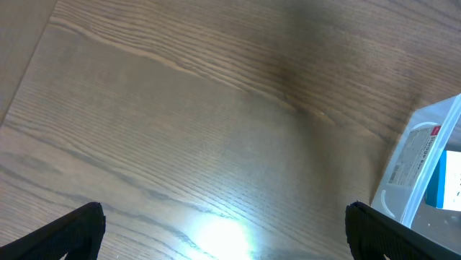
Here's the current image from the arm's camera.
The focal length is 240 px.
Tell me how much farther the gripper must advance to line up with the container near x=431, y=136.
Around 17.0 cm forward.

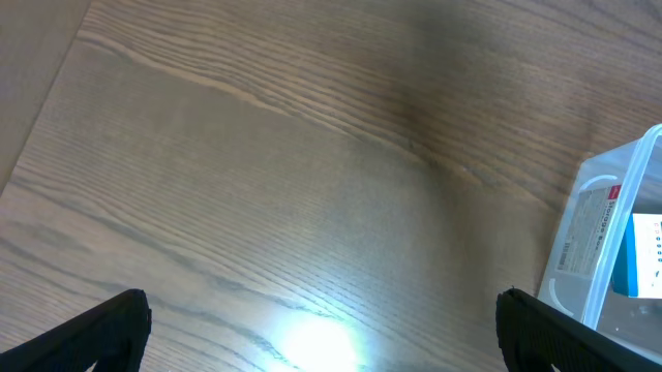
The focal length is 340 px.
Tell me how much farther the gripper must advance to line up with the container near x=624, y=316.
Around 16.4 cm forward.

